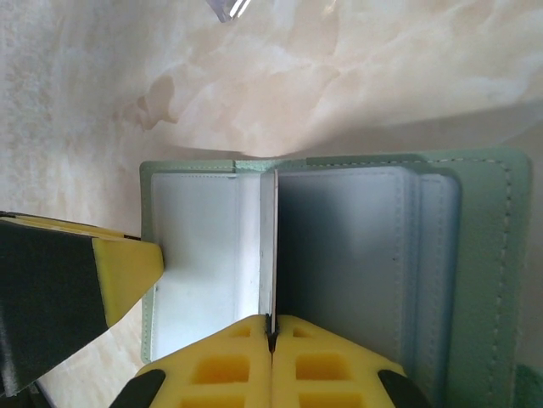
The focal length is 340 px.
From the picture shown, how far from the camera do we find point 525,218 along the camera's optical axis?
72 mm

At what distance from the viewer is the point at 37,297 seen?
114 mm

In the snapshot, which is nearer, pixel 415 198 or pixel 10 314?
pixel 415 198

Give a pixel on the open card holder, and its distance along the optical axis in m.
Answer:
[488,255], 0.075 m

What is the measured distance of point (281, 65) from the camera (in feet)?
0.405

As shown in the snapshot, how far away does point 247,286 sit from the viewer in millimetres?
126

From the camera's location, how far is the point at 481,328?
7.7 centimetres

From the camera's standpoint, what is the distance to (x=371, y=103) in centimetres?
10.1

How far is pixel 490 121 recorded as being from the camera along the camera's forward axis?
8.0cm

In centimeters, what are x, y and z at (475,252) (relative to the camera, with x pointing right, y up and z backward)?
(4.7, -1.0, -7.7)

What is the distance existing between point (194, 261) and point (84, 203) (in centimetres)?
16.4

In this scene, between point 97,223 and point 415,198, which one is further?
point 97,223

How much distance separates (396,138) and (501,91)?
2.7 cm

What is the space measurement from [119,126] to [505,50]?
0.208 m

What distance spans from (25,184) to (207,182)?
1.184 ft

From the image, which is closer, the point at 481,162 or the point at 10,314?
the point at 481,162

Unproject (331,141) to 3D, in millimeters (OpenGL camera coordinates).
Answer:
(20, 22, -110)

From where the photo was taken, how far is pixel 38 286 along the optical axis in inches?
4.50
